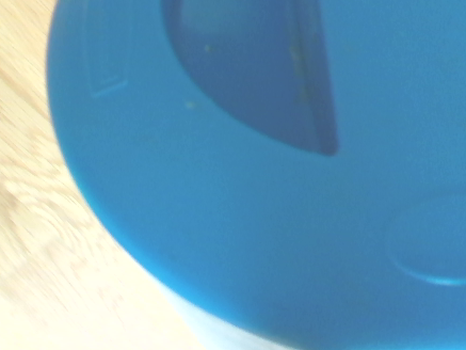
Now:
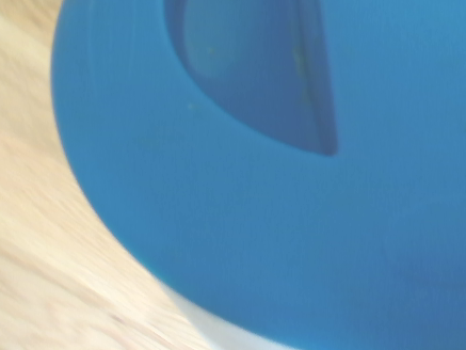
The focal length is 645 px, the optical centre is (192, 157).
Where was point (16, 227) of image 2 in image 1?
[16, 49]
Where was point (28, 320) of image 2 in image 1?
[7, 143]
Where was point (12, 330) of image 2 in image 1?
out of view
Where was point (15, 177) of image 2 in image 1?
out of view
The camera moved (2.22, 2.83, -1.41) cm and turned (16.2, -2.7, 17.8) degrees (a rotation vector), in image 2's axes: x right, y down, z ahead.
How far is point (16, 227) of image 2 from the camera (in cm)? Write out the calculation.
Match in image 1: (16, 49)
Lens distortion: small
With the camera's turn undone = (16, 49) rotated by (-16.2, 2.7, -17.8) degrees = (51, 284)
Disparity in y = 284 - 227 = 57 px
Pixels from centre = 284 - 157 = 127 px
Depth = (focal length · move down - pixels from centre · move ahead) / disparity = (645 · 2.83 - 127 · (-1.41)) / 57 = (1825.35 - (-179.07)) / 57 = 2004.42 / 57 = 35.2 cm
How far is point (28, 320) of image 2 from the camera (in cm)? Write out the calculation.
Match in image 1: (7, 143)
Lens distortion: small
With the camera's turn undone = (7, 143) rotated by (-16.2, 2.7, -17.8) degrees = (65, 381)
Disparity in y = 381 - 320 = 61 px
Pixels from centre = 381 - 157 = 224 px
Depth = (focal length · move down - pixels from centre · move ahead) / disparity = (645 · 2.83 - 224 · (-1.41)) / 61 = (1825.35 - (-315.84)) / 61 = 2141.19 / 61 = 35.1 cm
